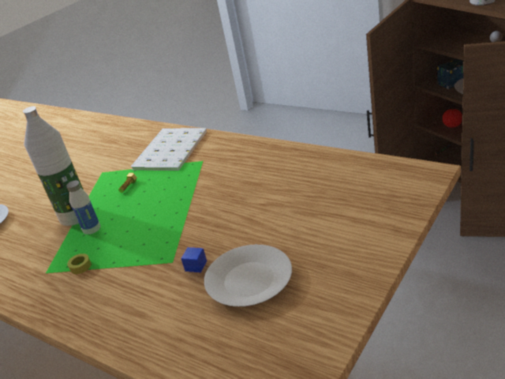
How much distance separates the camera from the surface at (367, 239)?
Options: 121cm | 194cm | 498cm | 311cm
=> 121cm
The bottle at (50, 163): more than 300cm from the lens or not?
Options: Yes | No
=> No
Distance of the surface at (276, 262) from camera < 70cm?
Options: No | Yes
=> No
Find the distance between the bolt at (128, 182) and the camera.
Options: 302cm | 156cm
=> 156cm
Say the depth of the plate at (248, 275).
Options: 118cm | 175cm
=> 118cm
What is the Euclidean distance between the bolt at (128, 182) and the plate at (248, 275)?
Options: 54cm | 101cm
=> 54cm
What's the camera's distance to the surface at (58, 178)?
Options: 248cm | 78cm | 139cm | 441cm
=> 139cm
